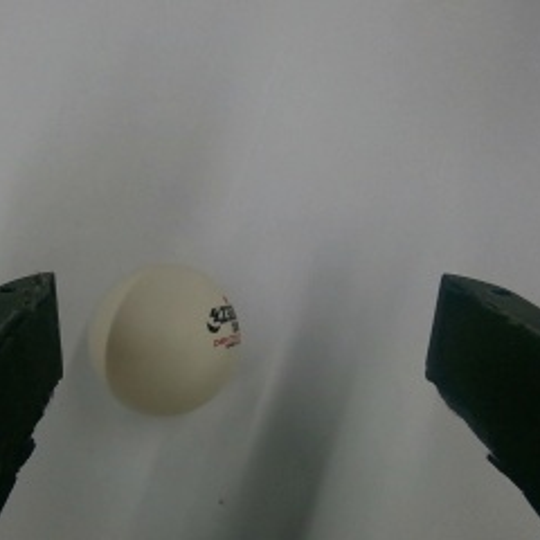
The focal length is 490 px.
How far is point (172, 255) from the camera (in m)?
0.165
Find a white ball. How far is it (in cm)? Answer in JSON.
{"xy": [165, 327], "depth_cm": 11.9}
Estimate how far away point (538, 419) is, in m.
0.072
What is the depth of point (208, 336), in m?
0.121
